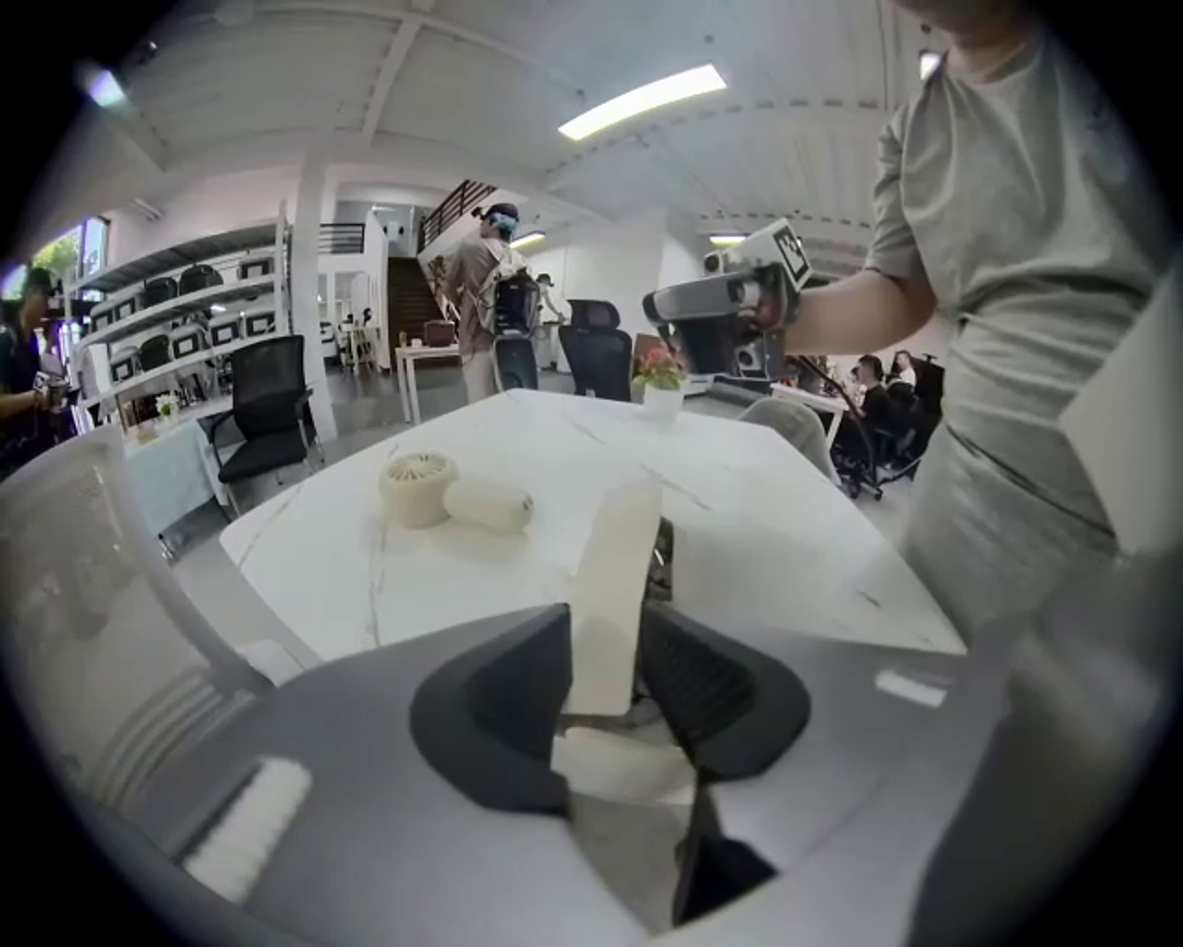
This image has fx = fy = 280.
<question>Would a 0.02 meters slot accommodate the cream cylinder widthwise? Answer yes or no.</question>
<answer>No.</answer>
